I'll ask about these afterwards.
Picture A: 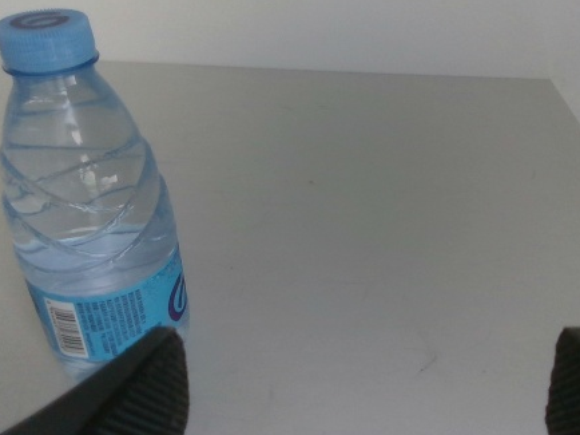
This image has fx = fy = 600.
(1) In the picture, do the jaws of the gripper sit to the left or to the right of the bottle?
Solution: right
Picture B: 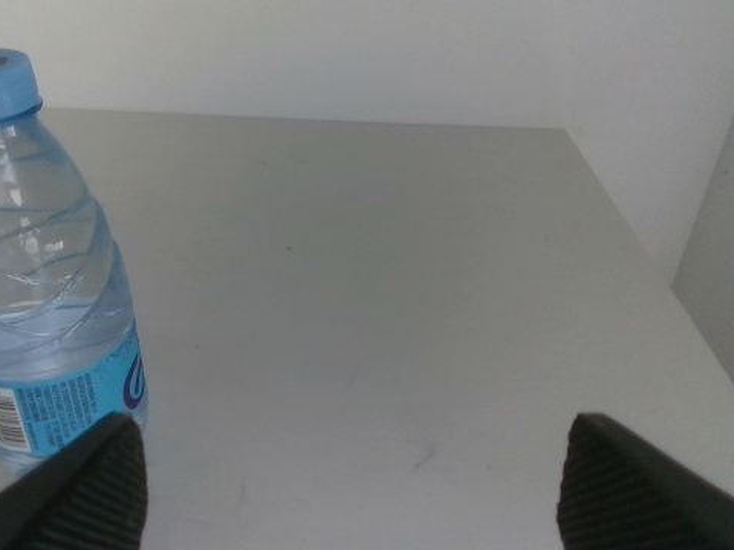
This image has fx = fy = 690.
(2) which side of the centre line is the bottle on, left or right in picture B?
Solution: left
